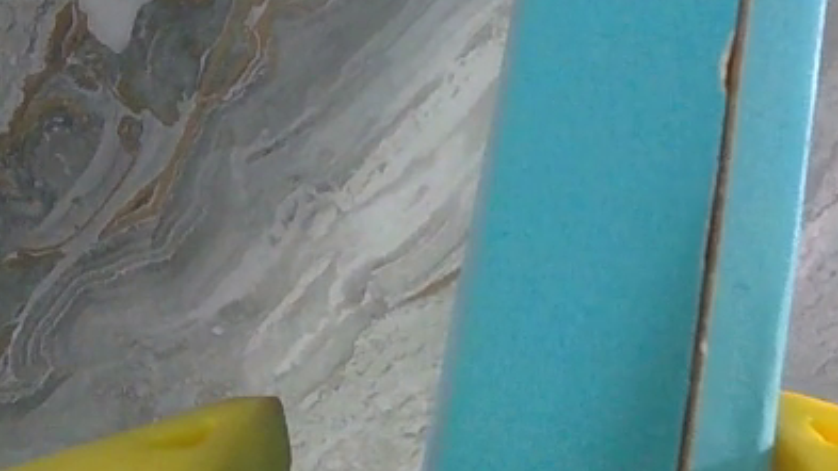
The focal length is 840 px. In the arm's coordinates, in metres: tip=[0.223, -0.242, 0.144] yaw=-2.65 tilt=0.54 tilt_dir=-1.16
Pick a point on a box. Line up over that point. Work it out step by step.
Box: pixel (625, 148)
Where the gripper would land: (508, 441)
Offset right in the image ≈ 0.011 m
Offset up in the image ≈ 0.031 m
Image right, in the arm's axes = (cos(yaw), sin(yaw)) = (cos(-2.65), sin(-2.65)) = (-0.882, -0.472)
Image up, in the arm's axes = (-sin(yaw), cos(yaw)) = (0.472, -0.882)
Move = offset right · image right + offset up · image up = 0.011 · (-0.882, -0.472) + 0.031 · (0.472, -0.882) = (0.005, -0.033) m
New position = tip + move = (0.223, -0.242) + (0.005, -0.033) = (0.228, -0.275) m
Distance to move = √(0.005² + (-0.033)²) = 0.033 m
Lined up before moving (within 0.02 m)? 0.033 ≥ 0.02, so no
